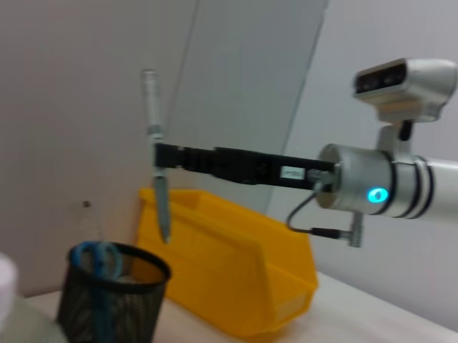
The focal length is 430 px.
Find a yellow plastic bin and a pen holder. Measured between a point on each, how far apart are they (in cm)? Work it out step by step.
Yellow plastic bin: pixel (244, 274), depth ≈ 47.7 cm
Pen holder: pixel (101, 310), depth ≈ 31.5 cm
Offset in the image plane ≈ 11.1 cm
Depth offset = 47.7 - 31.5 = 16.2 cm
Distance = √(offset in the image plane² + depth offset²) = √(11.1² + 16.2²) = 19.6 cm
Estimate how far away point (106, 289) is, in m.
0.312
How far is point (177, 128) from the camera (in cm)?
59.0
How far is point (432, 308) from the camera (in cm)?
78.3
